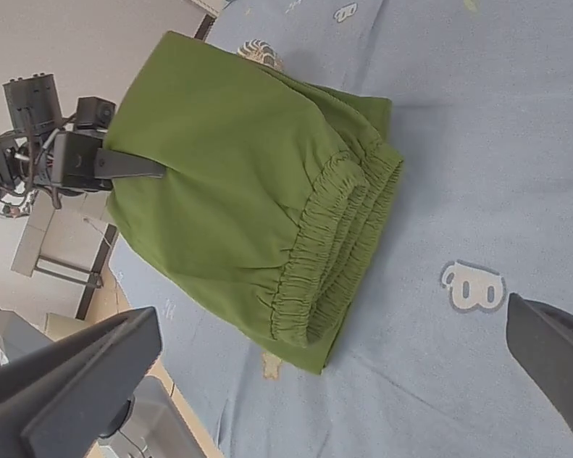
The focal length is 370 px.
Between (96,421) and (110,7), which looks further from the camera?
(110,7)

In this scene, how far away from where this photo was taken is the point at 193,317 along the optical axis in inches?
22.86

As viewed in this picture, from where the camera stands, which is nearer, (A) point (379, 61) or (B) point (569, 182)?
(B) point (569, 182)

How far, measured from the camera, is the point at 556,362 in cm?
6.9

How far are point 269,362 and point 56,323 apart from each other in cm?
306.8

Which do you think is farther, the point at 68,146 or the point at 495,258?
the point at 68,146

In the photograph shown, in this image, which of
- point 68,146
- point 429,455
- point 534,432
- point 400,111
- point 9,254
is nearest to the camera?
point 534,432

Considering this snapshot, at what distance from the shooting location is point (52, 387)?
2.45 inches

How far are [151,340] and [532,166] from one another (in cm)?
25.9

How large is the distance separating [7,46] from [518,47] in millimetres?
3498

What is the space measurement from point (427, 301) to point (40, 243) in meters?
3.41

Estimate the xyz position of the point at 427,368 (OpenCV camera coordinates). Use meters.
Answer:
(0.100, 0.106, 0.266)

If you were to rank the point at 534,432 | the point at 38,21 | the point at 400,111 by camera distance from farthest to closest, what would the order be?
the point at 38,21
the point at 400,111
the point at 534,432

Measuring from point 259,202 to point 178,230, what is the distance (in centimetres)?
7.5

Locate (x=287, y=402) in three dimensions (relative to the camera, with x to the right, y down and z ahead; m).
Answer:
(-0.001, 0.171, 0.370)

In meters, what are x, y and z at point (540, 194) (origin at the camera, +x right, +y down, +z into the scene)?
(0.173, -0.016, 0.225)

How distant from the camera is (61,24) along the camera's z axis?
2546 millimetres

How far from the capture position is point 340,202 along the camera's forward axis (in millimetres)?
292

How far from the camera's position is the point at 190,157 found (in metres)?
0.32

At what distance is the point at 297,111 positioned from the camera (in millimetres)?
299

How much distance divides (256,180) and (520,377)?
0.24 metres

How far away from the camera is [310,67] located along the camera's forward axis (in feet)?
1.74

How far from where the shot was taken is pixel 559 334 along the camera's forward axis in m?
0.07
